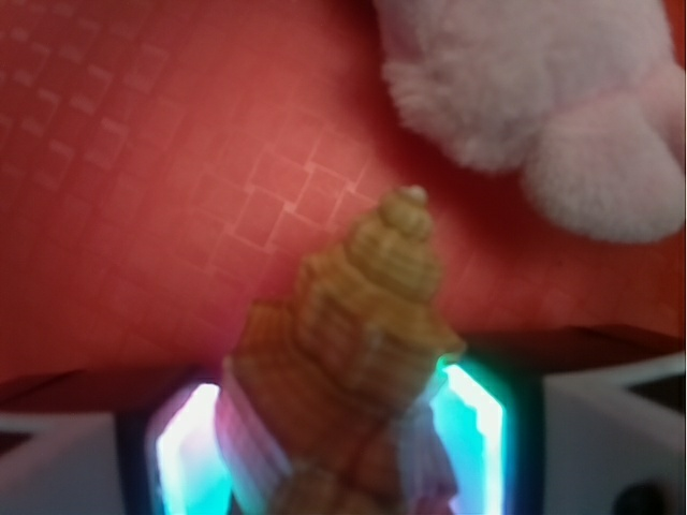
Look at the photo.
which one closer to camera, the pink plush bunny at 537,97 or the spot at 655,314? Answer in JSON.

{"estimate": "pink plush bunny at 537,97"}

What's the distance from my viewpoint to the spot at 395,122, in m? Answer in JSON.

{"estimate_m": 0.066}

what depth is the spot at 155,142 at
Measure in m. Answer in JSON.

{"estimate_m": 0.066}

is the spot at 42,164 closer than 0.1 m to the camera
Answer in JSON.

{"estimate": true}

What's the depth to the spot at 69,338, in m? Answer in JSON.

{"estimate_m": 0.068}

